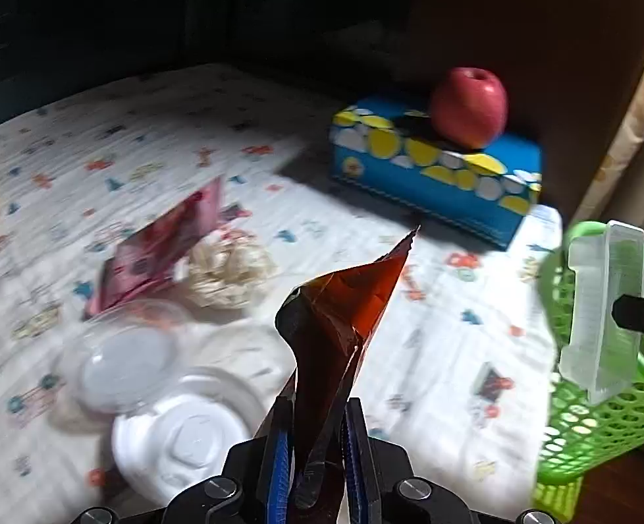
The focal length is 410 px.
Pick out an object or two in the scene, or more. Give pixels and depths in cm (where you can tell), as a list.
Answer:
- white lid (178,442): 21.9 cm
- orange snack wrapper (339,343): 9.9 cm
- pink wrapper (164,251): 28.0 cm
- green mesh basket (639,409)

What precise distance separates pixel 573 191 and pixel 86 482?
0.60 meters

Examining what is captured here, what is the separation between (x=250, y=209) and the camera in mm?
404

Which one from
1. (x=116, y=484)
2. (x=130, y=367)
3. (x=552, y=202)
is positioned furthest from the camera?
(x=552, y=202)

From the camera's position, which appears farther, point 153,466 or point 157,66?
point 157,66

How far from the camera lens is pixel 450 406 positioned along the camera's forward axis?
0.860ft

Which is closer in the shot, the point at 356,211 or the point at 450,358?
the point at 450,358

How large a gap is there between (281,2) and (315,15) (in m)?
0.08

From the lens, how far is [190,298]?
284 millimetres

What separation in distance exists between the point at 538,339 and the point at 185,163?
0.42m

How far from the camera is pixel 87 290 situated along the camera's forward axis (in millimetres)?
295

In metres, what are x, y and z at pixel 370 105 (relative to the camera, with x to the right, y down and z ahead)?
(0.056, -0.183, 0.447)

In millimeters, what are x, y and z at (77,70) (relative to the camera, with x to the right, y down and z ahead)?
(-405, -336, 539)

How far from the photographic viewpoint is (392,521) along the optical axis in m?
0.07

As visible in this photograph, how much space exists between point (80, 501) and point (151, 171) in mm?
360

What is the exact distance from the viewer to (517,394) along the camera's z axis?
274 mm

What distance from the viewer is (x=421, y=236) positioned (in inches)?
16.13

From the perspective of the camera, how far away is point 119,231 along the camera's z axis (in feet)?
1.16
